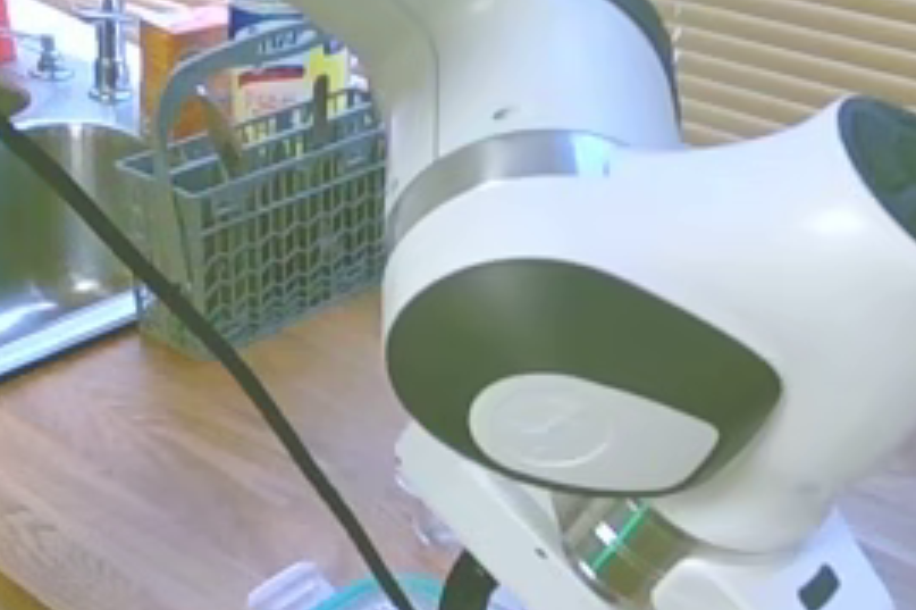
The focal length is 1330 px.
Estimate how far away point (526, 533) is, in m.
0.515
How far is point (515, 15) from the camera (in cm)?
40.5
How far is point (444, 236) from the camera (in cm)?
35.7
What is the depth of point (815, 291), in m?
0.349
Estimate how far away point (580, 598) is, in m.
0.507
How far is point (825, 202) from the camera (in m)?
0.344
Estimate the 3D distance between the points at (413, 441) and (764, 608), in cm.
16.3
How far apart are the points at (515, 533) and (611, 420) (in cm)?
16.9
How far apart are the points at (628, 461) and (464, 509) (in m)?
0.173
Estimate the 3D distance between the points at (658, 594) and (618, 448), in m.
0.100
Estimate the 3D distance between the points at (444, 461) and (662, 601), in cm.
11.9
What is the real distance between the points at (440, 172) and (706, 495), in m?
0.133
